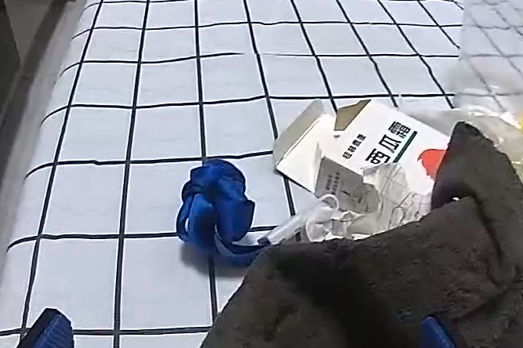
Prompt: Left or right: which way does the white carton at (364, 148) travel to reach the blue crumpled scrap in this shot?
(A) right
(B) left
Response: B

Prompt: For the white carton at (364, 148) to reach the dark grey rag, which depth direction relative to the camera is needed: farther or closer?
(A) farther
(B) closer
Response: B

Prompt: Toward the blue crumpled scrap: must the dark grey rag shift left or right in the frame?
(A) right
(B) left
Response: B

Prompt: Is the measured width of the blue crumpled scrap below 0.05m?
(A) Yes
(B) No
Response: A

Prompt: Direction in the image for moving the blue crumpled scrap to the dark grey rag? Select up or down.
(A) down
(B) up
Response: A

